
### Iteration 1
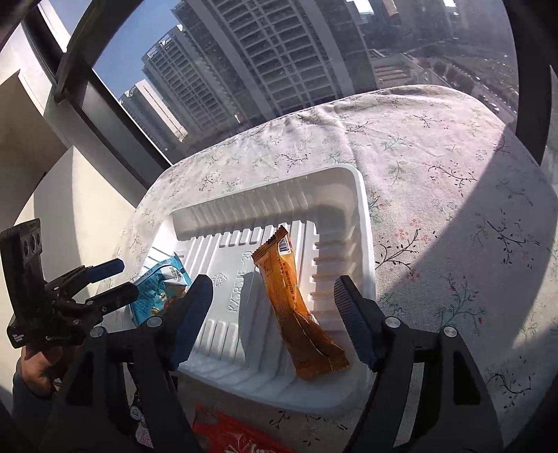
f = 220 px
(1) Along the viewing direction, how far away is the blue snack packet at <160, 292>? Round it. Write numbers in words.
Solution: twenty-four centimetres
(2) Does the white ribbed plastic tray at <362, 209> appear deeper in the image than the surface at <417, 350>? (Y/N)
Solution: Y
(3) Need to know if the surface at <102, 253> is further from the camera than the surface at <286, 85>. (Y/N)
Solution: Y
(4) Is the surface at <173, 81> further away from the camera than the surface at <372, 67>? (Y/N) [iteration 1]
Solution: Y

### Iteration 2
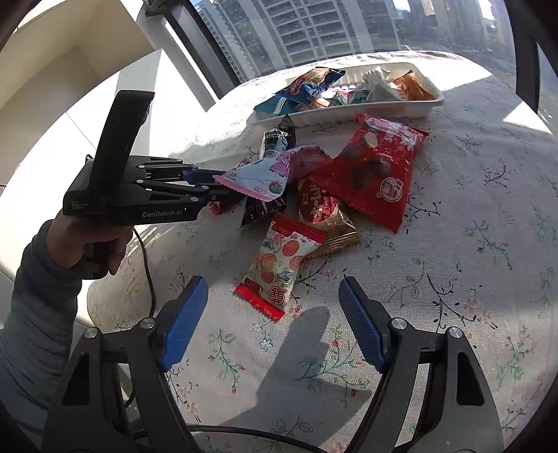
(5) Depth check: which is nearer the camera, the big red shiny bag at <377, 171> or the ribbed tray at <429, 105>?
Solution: the big red shiny bag
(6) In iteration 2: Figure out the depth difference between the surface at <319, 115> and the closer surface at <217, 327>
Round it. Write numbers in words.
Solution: nine centimetres
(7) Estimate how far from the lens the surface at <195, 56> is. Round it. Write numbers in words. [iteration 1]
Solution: thirty-five centimetres
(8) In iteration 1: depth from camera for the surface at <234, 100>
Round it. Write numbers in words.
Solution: forty-five centimetres
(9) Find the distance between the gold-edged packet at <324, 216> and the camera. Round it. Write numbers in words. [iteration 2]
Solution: sixteen centimetres
